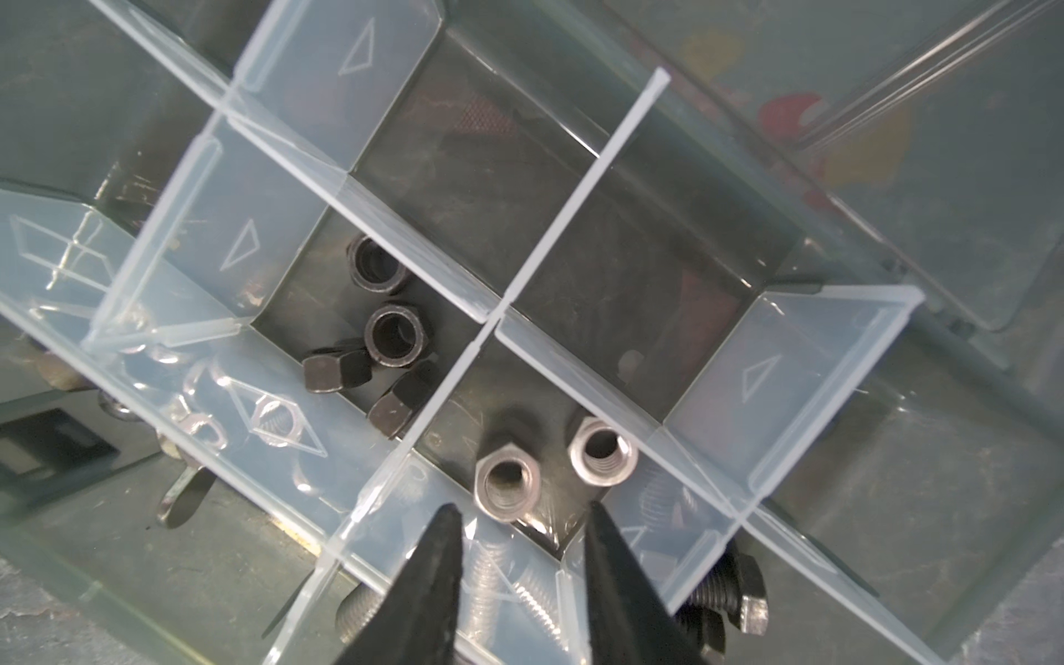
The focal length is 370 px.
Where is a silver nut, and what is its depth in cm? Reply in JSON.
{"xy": [507, 469], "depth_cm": 14.1}
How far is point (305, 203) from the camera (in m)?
0.123
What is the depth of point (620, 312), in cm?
13.9
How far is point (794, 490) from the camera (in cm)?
14.4
